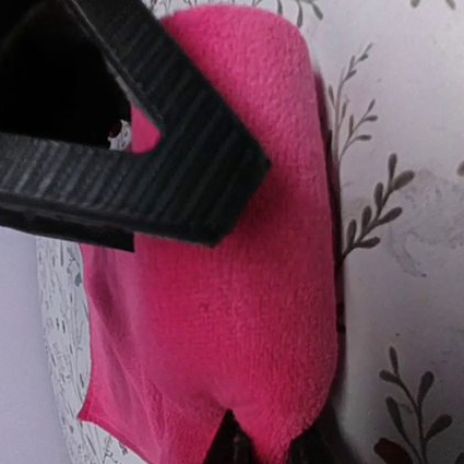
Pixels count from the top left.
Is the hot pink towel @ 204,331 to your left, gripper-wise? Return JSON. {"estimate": true}
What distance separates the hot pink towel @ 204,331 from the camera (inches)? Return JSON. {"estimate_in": 2.8}
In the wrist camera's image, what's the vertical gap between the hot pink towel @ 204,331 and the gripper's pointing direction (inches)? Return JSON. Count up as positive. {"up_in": 1.5}
